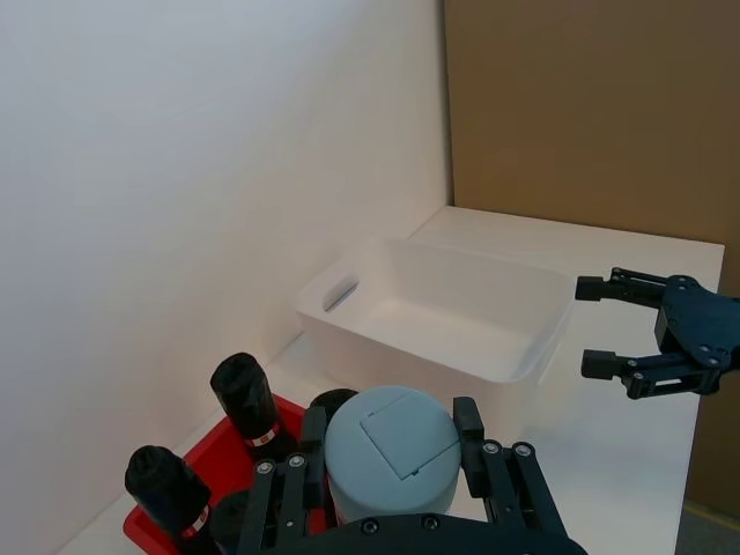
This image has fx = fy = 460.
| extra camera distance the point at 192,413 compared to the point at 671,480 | 123mm |
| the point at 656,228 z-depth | 763mm |
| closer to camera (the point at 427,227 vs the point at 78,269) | The point at 78,269 |
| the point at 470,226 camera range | 888mm |
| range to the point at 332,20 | 609mm |
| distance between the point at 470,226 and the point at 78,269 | 666mm |
